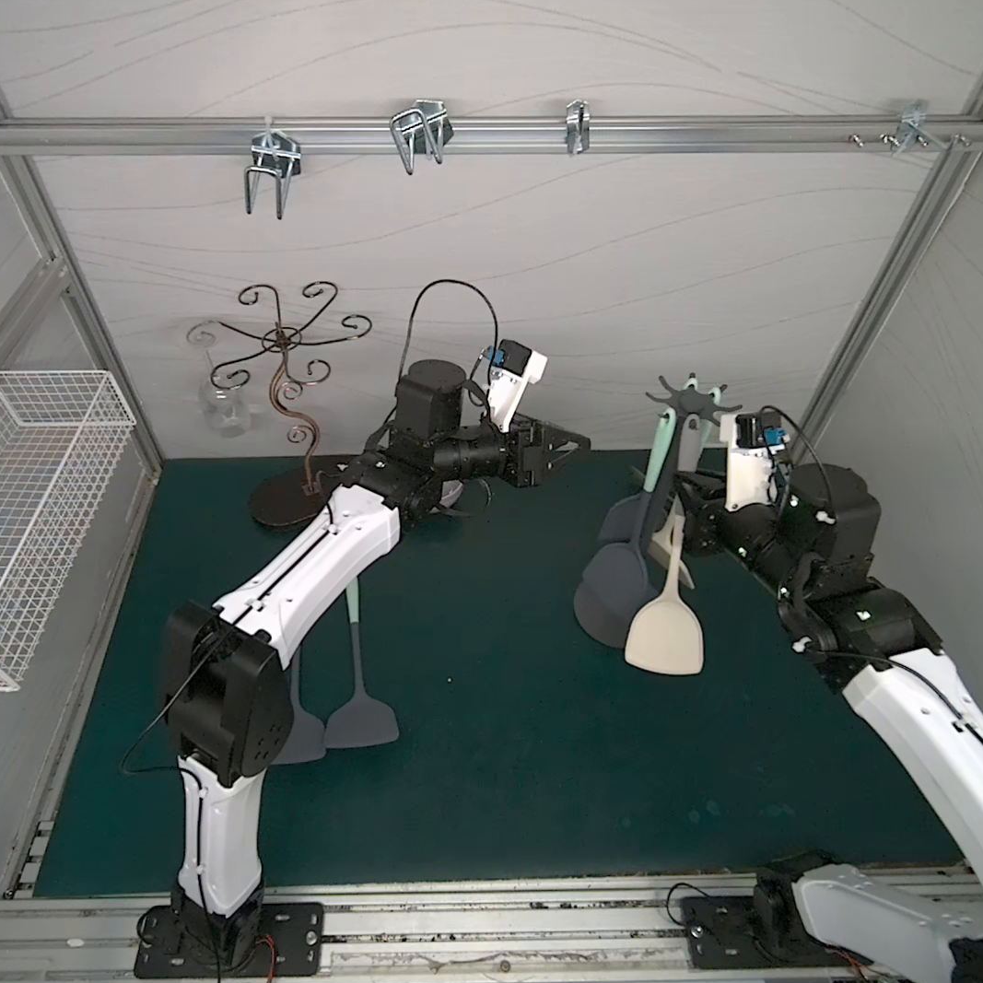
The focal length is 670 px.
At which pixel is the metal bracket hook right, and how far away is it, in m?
(914, 117), 0.779 m
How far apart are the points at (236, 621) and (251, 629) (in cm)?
1.4
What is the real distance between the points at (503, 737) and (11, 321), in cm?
82.0
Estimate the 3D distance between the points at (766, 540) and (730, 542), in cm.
4.0
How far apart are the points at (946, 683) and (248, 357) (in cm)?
82.2
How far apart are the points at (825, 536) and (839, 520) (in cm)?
2.3
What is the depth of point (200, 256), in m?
0.970
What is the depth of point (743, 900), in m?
0.768
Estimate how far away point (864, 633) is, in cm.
51.1
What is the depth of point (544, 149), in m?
0.809
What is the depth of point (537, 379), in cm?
71.0
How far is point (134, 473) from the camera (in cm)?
122.4
